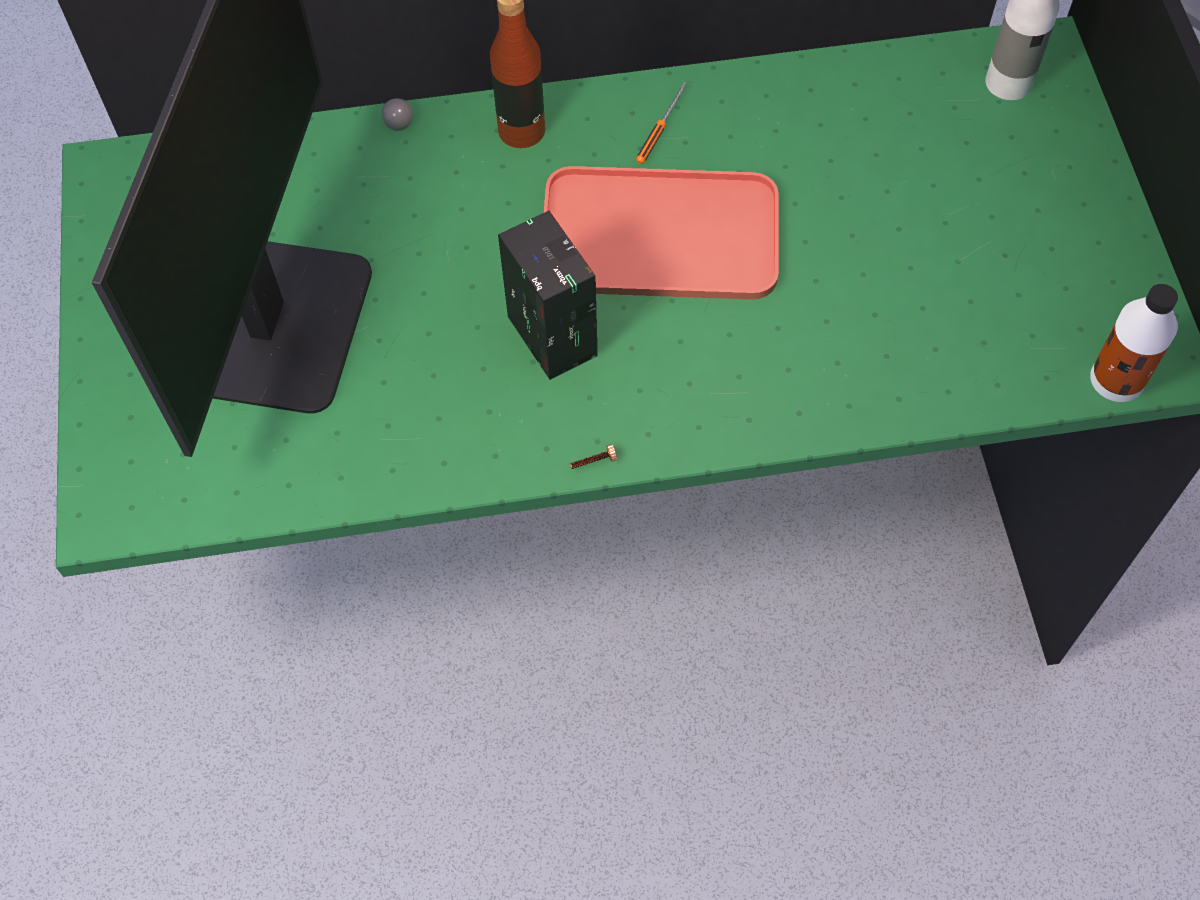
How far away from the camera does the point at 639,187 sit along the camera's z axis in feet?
6.195

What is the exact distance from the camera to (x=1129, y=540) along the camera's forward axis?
207.2 centimetres

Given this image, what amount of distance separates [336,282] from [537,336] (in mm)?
273

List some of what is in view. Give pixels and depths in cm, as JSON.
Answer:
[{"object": "screwdriver", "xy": [657, 131], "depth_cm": 191.8}, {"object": "bolt", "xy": [596, 457], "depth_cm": 170.1}]

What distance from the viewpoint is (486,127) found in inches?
76.38

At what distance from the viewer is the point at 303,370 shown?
1.762 metres

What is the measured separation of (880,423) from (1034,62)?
0.526m

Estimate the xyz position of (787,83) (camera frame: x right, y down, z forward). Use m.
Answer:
(0.241, -0.471, 1.968)

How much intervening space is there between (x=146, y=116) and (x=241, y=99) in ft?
2.660

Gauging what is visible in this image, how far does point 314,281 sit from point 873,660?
1161 millimetres

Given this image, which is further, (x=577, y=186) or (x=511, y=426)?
(x=577, y=186)

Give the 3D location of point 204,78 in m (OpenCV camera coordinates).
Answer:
(-0.371, -0.349, 1.439)

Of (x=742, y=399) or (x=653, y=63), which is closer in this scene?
(x=742, y=399)

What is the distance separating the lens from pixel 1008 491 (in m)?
2.547

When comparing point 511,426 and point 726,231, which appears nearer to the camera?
point 511,426

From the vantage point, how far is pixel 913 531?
2593mm

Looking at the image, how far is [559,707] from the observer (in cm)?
245.4

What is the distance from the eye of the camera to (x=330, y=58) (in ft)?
7.314
